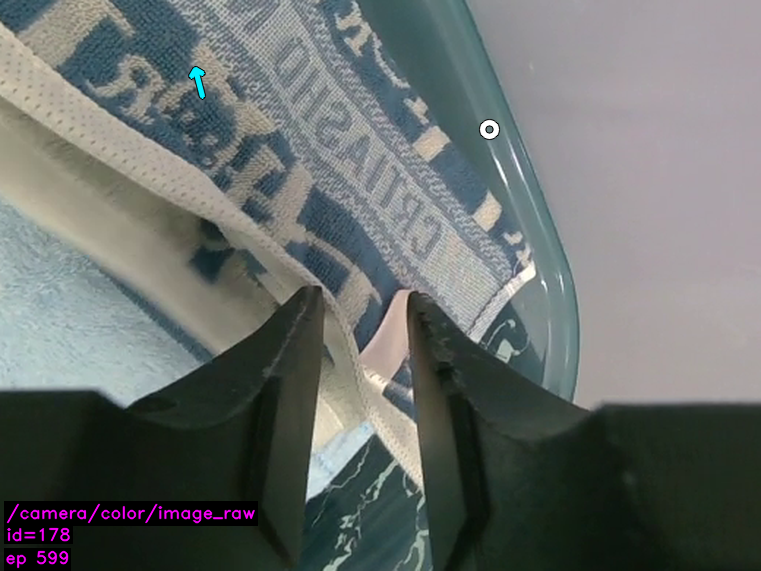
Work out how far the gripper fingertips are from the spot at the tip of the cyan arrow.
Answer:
0.077 meters
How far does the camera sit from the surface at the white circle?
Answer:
0.247 meters
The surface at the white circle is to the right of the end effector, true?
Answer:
yes
